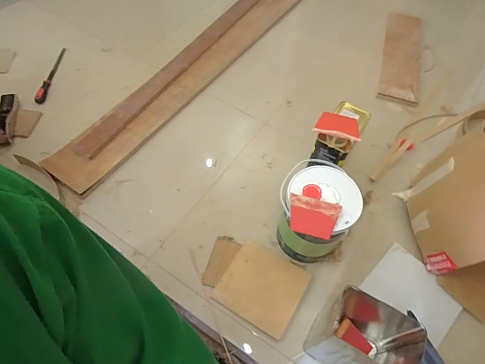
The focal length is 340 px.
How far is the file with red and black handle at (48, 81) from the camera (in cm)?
124.4
